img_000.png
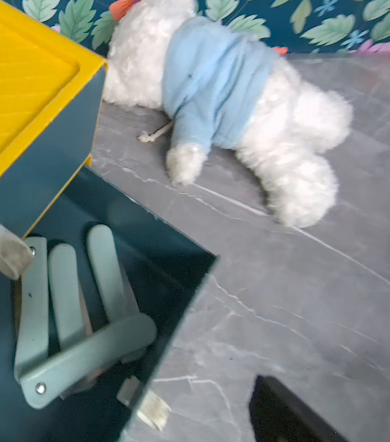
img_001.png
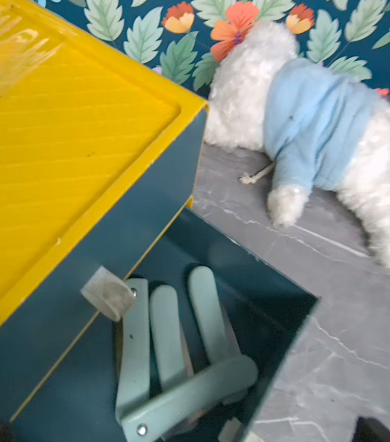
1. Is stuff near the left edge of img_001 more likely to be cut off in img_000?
yes
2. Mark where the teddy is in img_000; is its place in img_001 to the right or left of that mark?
right
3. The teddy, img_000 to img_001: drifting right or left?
right
